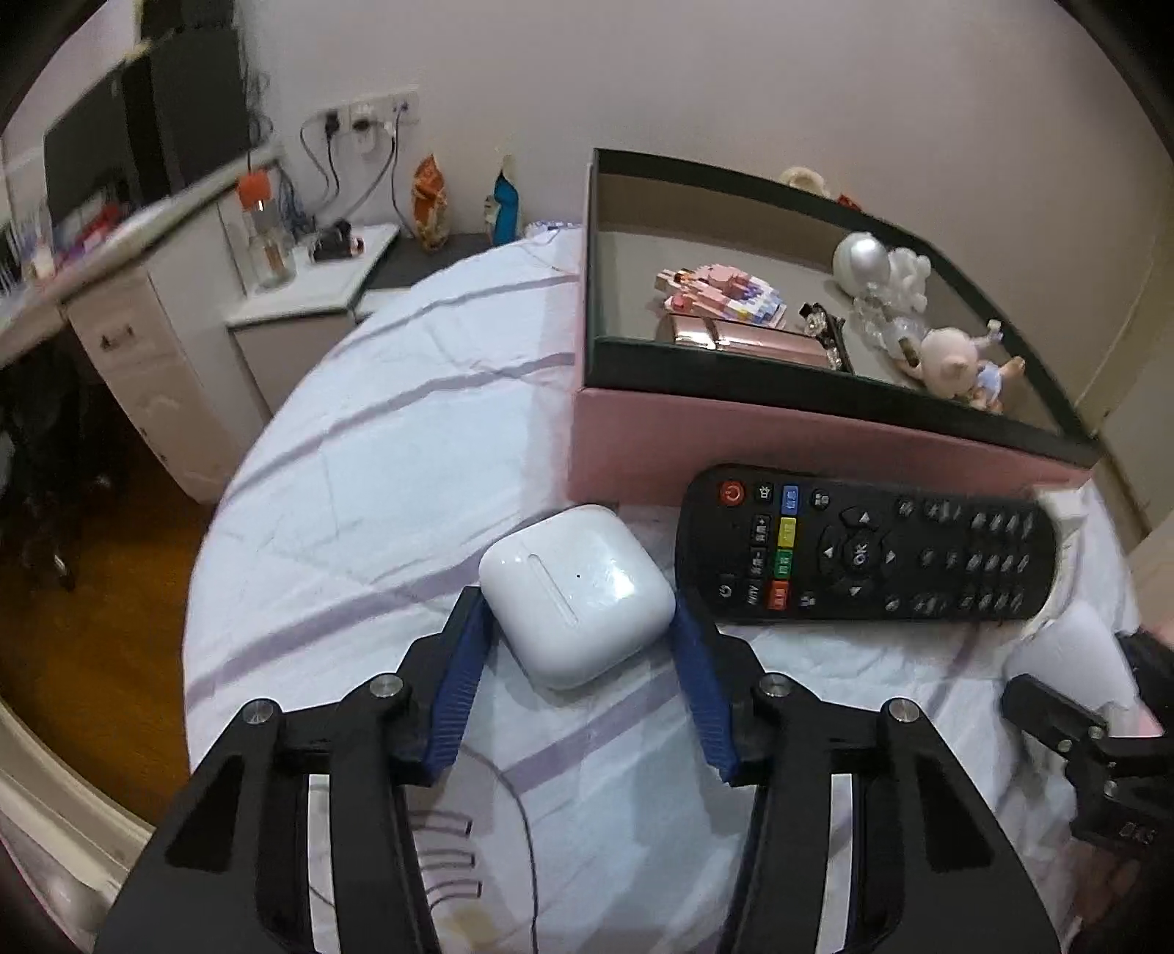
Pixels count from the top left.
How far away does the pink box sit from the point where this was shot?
0.117 meters
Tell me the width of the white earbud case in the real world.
0.040 meters
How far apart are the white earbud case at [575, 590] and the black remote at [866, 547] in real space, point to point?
0.083 meters
